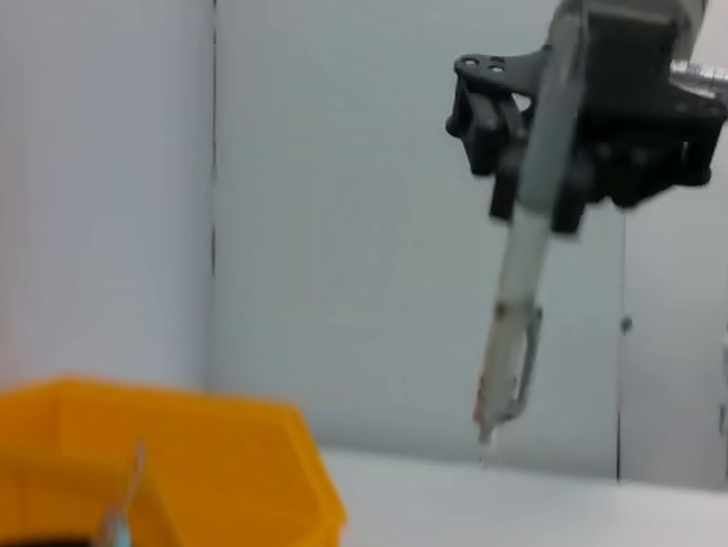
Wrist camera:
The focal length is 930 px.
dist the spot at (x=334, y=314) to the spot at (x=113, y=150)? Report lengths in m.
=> ~0.278 meters
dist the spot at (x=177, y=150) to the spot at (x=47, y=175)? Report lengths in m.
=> ~0.211 meters
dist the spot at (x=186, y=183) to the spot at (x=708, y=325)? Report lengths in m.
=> ~1.836 meters
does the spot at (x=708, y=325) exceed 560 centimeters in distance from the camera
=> no
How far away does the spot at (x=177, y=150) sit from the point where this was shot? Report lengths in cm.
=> Maybe 84.2 centimeters.
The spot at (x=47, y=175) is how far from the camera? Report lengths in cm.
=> About 64.1 centimeters from the camera.
